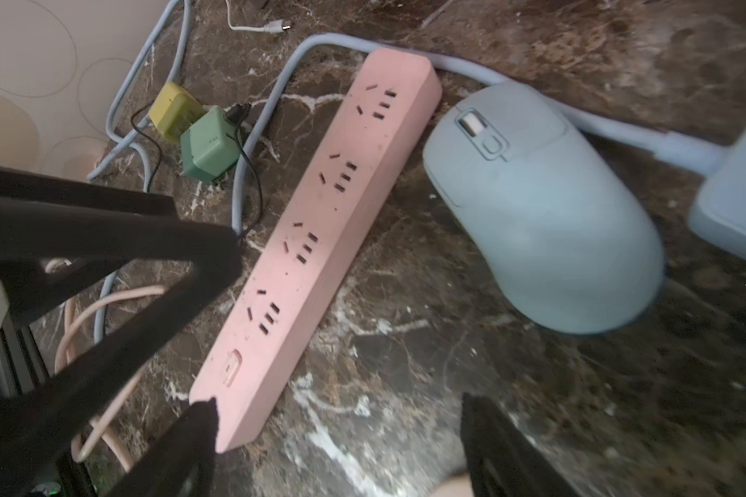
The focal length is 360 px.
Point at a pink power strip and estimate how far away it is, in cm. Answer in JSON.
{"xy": [393, 98], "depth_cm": 19.0}
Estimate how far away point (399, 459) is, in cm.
17.0
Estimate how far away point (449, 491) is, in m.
0.143
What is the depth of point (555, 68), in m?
0.178
